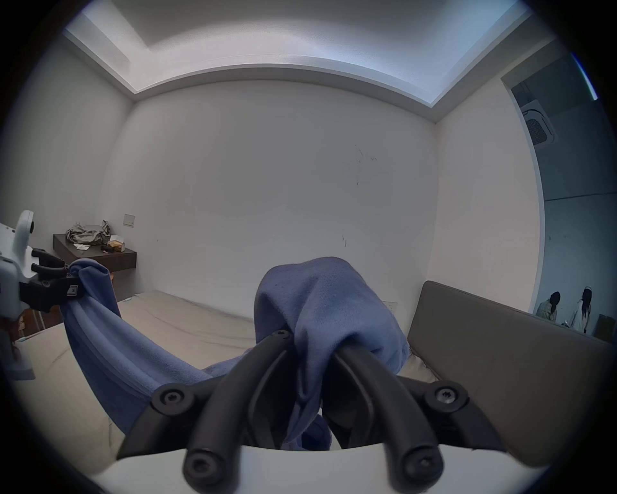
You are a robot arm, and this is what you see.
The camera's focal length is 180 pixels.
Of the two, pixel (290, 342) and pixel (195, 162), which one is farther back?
pixel (195, 162)
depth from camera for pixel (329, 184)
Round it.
1.13 meters
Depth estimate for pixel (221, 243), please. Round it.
1.12 meters
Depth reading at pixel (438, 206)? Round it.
1.15 meters
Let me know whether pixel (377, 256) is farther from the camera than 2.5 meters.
no
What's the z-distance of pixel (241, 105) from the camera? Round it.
1.08 meters
